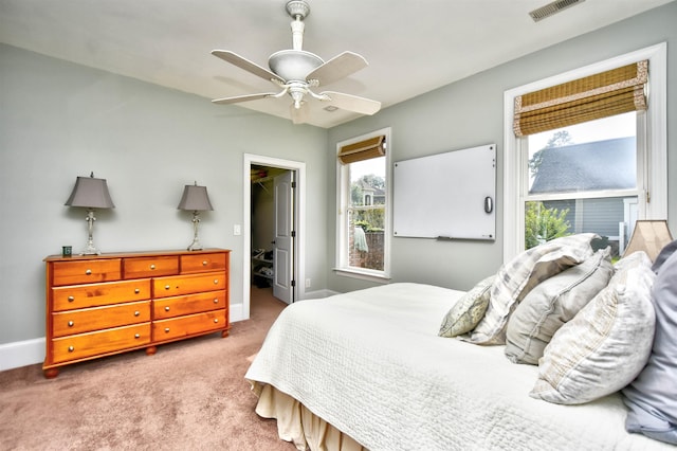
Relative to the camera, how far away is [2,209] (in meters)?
2.53

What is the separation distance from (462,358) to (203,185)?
325cm

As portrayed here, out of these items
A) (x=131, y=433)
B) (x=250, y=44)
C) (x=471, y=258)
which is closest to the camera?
(x=131, y=433)

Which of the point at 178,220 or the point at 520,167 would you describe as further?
the point at 178,220

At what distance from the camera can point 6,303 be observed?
2.56 metres

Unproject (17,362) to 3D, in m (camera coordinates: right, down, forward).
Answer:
(-2.69, 1.15, 2.58)

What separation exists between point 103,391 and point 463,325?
2509mm

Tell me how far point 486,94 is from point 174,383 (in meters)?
3.62

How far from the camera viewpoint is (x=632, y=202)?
2.19 metres

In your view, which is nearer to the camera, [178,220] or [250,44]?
[250,44]

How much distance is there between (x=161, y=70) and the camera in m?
2.94

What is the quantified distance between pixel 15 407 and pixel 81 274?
918 mm

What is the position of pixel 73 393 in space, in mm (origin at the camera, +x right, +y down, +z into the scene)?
(-1882, 1191, 2189)

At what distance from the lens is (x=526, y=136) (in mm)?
2678

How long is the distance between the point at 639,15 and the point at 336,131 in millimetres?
3201

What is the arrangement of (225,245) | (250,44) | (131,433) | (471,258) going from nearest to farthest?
(131,433)
(250,44)
(471,258)
(225,245)

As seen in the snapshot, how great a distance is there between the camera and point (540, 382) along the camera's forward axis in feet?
3.11

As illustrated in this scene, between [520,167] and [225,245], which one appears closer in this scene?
[520,167]

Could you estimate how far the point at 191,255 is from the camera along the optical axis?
3.04 meters

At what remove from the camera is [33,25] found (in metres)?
2.28

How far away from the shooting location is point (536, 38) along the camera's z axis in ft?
7.90

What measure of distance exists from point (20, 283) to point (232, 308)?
6.14 ft

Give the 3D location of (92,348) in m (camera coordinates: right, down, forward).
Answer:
(-2.01, 1.01, 2.52)
